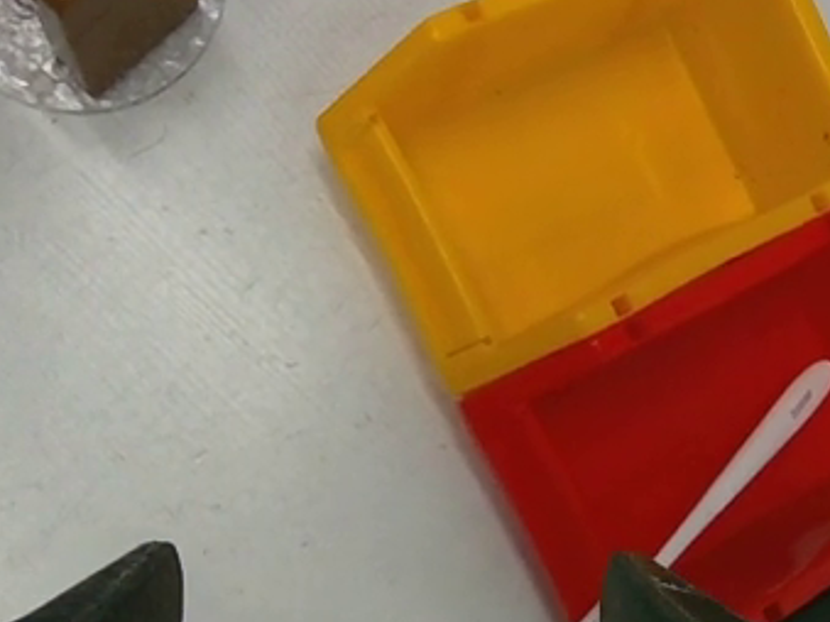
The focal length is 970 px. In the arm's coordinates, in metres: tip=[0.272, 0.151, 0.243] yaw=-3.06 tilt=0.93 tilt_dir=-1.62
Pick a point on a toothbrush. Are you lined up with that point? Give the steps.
Toothbrush: at (806, 393)
Spot straight below the gripper: (289, 527)
Error right in the picture ≈ 0.218 m
Error up in the picture ≈ 0.057 m
Picture right, in the arm's axes = (cos(yaw), sin(yaw)) = (cos(-3.06), sin(-3.06)) = (-0.997, -0.082)
Picture up, in the arm's axes = (-sin(yaw), cos(yaw)) = (0.082, -0.997)
Move = error right * picture right + error up * picture up = 0.218 * (-0.997, -0.082) + 0.057 * (0.082, -0.997) = (-0.213, -0.075) m
Target = tip + move = (0.272, 0.151) + (-0.213, -0.075) = (0.059, 0.076) m
Distance to move = sqrt((-0.213)^2 + (-0.075)^2) = 0.226 m
Lined up (within 0.02 m)? 0.226 >= 0.02, so no
